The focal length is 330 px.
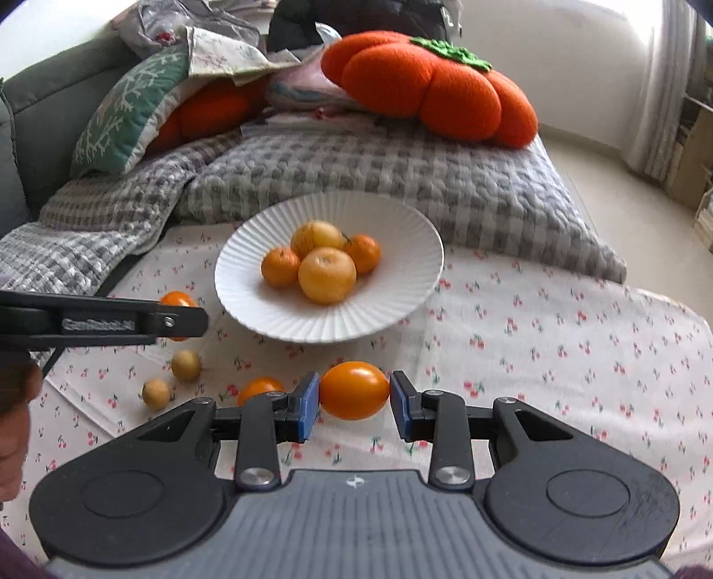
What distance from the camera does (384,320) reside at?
24.3 centimetres

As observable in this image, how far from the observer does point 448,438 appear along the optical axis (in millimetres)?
72

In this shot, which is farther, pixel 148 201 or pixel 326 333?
pixel 148 201

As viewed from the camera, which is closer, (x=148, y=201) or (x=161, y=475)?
(x=161, y=475)

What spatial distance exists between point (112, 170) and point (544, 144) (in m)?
2.185

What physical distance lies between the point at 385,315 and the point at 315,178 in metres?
0.216

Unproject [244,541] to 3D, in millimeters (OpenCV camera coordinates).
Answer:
(-17, 37, 39)

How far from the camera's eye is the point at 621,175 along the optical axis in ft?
4.608

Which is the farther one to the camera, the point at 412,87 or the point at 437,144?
the point at 437,144

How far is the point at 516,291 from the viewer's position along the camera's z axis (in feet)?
1.002

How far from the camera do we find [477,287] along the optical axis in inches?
12.20

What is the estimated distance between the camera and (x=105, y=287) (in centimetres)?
33.9

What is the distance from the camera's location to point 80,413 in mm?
229

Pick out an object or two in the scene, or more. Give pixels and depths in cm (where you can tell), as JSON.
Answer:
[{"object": "green pillow", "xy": [129, 111], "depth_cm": 38.8}, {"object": "white ribbed plate", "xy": [249, 285], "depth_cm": 29.6}, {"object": "grey checked blanket", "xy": [402, 178], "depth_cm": 36.1}, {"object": "orange tomato", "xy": [258, 387]}]

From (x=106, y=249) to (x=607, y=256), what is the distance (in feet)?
2.053

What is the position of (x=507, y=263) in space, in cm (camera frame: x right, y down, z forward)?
(16.4, -4.1, 32.8)

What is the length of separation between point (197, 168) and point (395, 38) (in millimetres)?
389

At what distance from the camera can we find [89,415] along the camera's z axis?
0.228m
